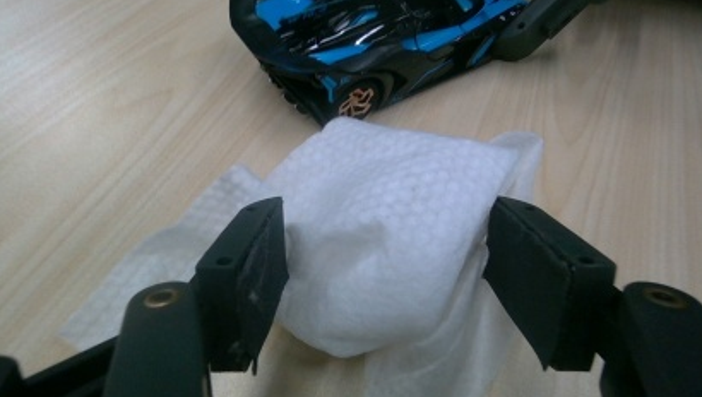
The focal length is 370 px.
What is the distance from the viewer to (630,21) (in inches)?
8.68

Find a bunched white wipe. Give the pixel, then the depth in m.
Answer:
(389, 226), 0.084 m

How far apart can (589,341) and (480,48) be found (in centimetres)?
14.3

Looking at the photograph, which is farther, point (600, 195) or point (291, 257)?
point (600, 195)

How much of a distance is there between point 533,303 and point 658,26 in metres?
0.238

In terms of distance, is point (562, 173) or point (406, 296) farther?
point (562, 173)

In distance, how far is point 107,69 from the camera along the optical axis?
16.8 centimetres

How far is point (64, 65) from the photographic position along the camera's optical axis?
167mm

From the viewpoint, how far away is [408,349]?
0.089m

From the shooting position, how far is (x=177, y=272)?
0.337ft

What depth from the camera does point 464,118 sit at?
0.544 feet

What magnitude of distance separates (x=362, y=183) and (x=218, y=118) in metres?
0.091

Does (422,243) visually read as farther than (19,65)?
No

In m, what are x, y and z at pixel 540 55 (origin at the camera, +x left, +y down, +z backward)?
(-0.100, -0.075, -0.195)

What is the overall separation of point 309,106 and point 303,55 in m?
0.021

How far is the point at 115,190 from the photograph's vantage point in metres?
0.134

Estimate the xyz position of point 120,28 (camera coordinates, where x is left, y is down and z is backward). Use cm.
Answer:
(11.5, -8.5, -18.4)

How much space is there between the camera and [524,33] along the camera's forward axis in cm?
16.8
